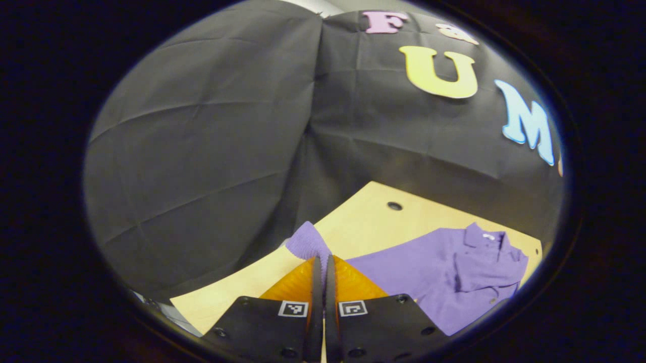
depth at the spot at 249,294 = 17.6 cm.
depth at the spot at 368,198 = 55.0 cm.
depth at the spot at 266,166 = 78.9 cm.
depth at the spot at 306,135 = 98.6 cm.
depth at the spot at 311,162 = 101.7 cm.
